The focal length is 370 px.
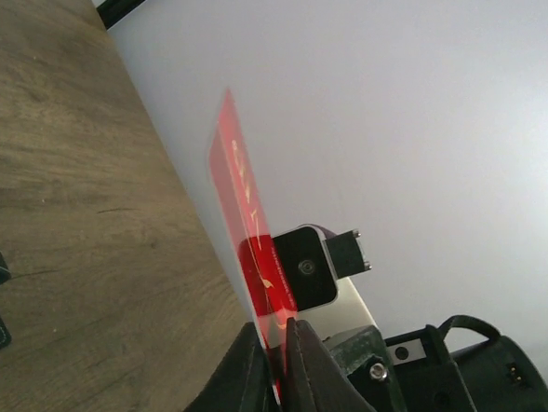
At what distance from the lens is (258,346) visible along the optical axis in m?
0.079

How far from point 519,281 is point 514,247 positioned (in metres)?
0.056

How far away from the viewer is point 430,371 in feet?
0.530

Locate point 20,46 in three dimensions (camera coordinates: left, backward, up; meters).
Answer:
(0.311, -0.446, 0.196)

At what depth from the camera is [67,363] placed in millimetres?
300

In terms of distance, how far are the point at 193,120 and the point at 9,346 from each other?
0.522 m

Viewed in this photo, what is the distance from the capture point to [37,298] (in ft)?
0.997

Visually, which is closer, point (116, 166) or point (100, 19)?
point (116, 166)

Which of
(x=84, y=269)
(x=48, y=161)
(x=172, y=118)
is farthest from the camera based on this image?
(x=172, y=118)

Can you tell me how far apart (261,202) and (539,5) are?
539 millimetres

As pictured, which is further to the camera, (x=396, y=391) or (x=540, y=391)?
(x=540, y=391)

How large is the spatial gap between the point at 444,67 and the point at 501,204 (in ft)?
0.791

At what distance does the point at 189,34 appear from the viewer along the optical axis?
71.5 centimetres

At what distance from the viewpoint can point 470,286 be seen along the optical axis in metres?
0.594

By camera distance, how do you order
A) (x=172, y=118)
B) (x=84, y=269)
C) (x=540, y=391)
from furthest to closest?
(x=172, y=118), (x=84, y=269), (x=540, y=391)

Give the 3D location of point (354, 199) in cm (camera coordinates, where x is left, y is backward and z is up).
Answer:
(-14.1, -63.7, 1.0)

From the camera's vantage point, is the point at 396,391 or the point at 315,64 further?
the point at 315,64

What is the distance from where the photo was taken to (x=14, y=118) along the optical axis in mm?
378

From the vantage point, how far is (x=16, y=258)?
30.5 cm

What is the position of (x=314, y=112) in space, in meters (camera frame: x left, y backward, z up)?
(-0.073, -0.652, 0.167)

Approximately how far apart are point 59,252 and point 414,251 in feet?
1.702

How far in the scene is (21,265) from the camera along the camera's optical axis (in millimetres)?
306

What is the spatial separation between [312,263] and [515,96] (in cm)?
55.8
